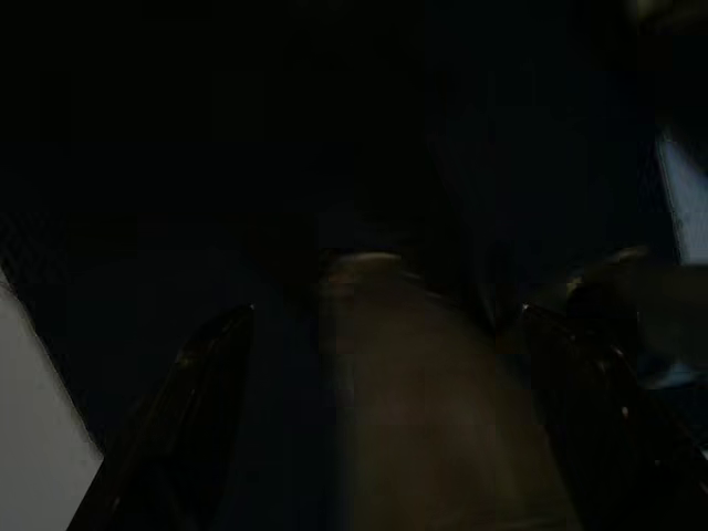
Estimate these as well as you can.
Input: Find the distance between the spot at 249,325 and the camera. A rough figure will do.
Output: 4in
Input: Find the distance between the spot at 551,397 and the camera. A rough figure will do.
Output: 4in
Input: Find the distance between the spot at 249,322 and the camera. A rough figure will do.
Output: 4in
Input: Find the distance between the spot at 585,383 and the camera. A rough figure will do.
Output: 3in
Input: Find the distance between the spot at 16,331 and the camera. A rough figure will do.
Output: 24in
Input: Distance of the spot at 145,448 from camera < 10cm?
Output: yes
